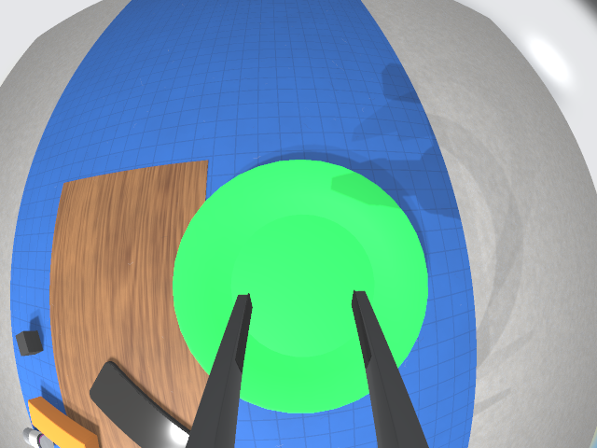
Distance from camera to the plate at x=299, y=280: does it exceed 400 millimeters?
Nope.
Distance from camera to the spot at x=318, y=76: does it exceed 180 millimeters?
Yep.
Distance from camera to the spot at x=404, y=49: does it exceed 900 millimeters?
Yep.
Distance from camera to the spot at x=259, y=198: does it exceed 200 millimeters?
Yep.
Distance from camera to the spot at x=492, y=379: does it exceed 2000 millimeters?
Nope.
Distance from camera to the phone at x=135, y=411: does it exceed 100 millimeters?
Yep.
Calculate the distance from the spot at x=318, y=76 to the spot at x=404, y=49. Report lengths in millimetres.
About 1929 millimeters.
